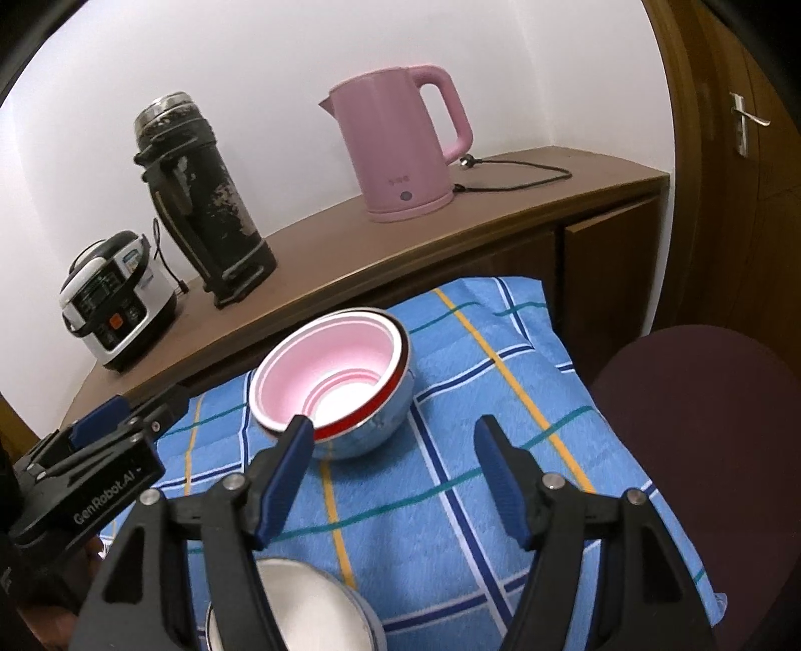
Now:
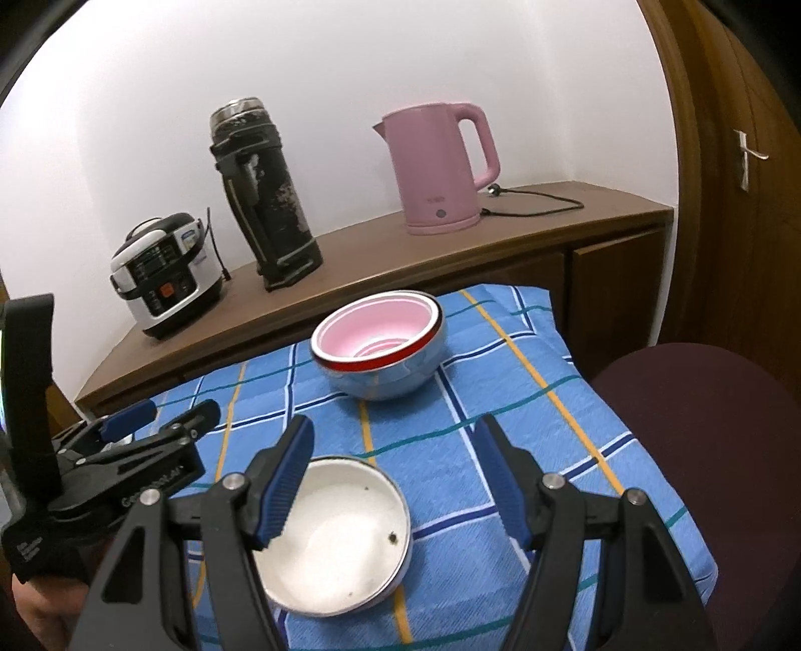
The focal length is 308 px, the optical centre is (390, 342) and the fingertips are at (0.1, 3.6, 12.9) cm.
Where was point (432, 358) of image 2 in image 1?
[400, 404]
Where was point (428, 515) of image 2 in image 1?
[405, 606]
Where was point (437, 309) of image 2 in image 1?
[400, 336]
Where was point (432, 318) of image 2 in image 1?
[395, 350]
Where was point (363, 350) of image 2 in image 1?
[316, 389]
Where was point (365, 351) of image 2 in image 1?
[319, 390]
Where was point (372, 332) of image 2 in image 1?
[325, 365]
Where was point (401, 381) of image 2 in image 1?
[366, 437]
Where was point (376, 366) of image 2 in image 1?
[330, 433]
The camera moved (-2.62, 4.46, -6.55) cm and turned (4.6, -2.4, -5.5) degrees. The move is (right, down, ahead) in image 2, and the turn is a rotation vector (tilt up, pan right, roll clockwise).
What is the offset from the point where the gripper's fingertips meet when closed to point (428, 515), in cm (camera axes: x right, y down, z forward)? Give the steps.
Same point in image 1: (405, 606)
Lens distortion: too large to triangulate
Estimated depth ~ 17.9 cm
Right of the camera ~ 2.5 cm
Down from the camera ~ 11.3 cm
From the fingertips = (right, down, depth) - fingertips = (2.5, 11.3, 17.9) - (0.1, 3.6, 12.9) = (2.4, 7.7, 5.0) cm
Would closing now pinch that exact spot? no
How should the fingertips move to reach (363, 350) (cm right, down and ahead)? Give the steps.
Same point in image 1: (316, 389)
Lens distortion: small
Corrected for the turn = (316, 389) rotated by (-4.6, 2.4, 5.5) degrees = (323, 407)
Shift in y = 407 - 350 = 57 px
Pixels from centre = 407 - 342 = 65 px
Depth = (focal length * move down - pixels from centre * move ahead) / shift = (308 * 4.46 - 65 * (-6.55)) / 57 = (1373.68 - (-425.75)) / 57 = 1799.43 / 57 = 31.6 cm
Right of the camera = (x - centre x) * depth / focal length = (363 - 390) * 31.6 / 308 = -2.8 cm
Down from the camera = (y - centre y) * depth / focal length = (350 - 342) * 31.6 / 308 = 0.8 cm
From the fingertips = (right, down, depth) - fingertips = (-2.8, 0.8, 31.6) - (0.1, 3.6, 12.9) = (-2.9, -2.8, 18.7) cm
Would closing now pinch that exact spot? no
